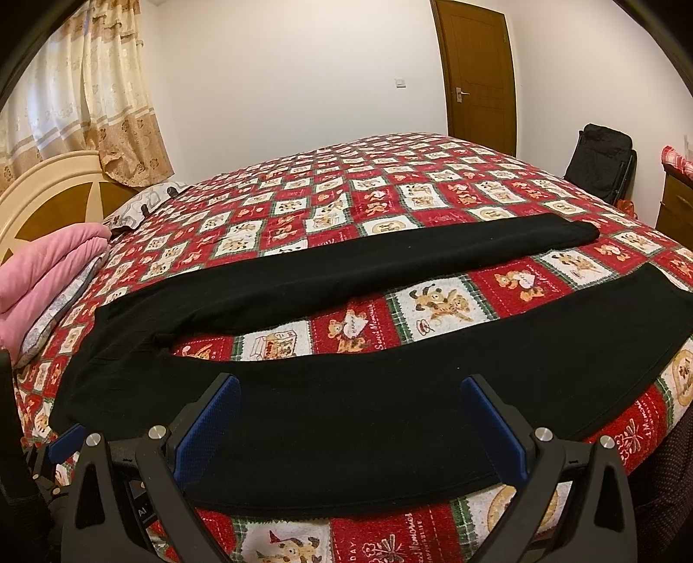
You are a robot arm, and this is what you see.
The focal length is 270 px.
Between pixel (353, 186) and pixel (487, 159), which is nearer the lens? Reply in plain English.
Pixel (353, 186) is the nearer one.
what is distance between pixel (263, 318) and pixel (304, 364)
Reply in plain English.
Estimated: 3.3 in.
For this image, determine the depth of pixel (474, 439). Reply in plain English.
Approximately 5.6 in.
